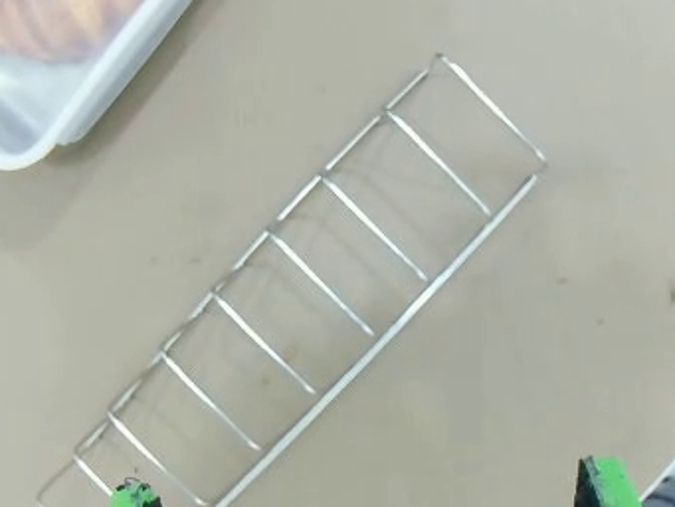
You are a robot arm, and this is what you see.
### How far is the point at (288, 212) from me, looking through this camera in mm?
423 mm

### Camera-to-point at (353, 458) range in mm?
416 mm

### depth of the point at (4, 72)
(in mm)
450 mm

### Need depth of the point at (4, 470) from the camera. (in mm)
452 mm

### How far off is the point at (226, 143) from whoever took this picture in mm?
429 mm

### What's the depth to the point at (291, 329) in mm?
423 mm

